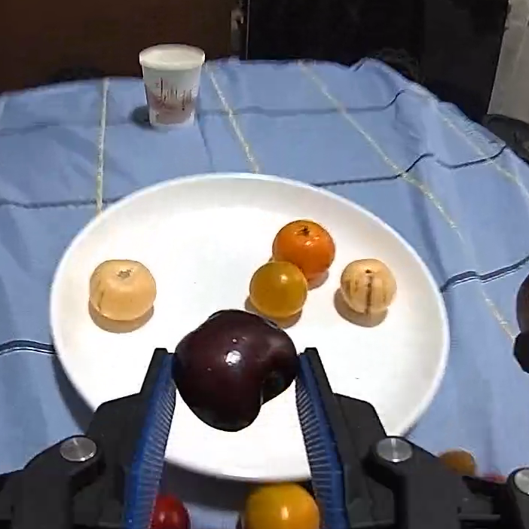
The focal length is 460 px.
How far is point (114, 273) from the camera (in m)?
0.281
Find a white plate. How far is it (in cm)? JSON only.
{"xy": [179, 219], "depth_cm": 36.4}
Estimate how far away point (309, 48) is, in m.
1.286
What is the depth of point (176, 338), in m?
0.292
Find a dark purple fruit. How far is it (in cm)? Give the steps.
Position in the image: (233, 378)
Endpoints: (189, 408), (274, 325)
Span in the image = sqrt((274 - 189)**2 + (408 - 325)**2) = 119 px
Physical span ~ 3.0 cm
Distance from the camera = focal length * physical span / span in the image = 460 * 3.0 / 119 = 11.6 cm
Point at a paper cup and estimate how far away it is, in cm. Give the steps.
Position in the image: (171, 85)
Endpoints: (144, 88), (200, 79)
Span in the image = sqrt((200 - 144)**2 + (88 - 79)**2) = 57 px
Physical span ~ 6.3 cm
Distance from the camera = focal length * physical span / span in the image = 460 * 6.3 / 57 = 50.8 cm
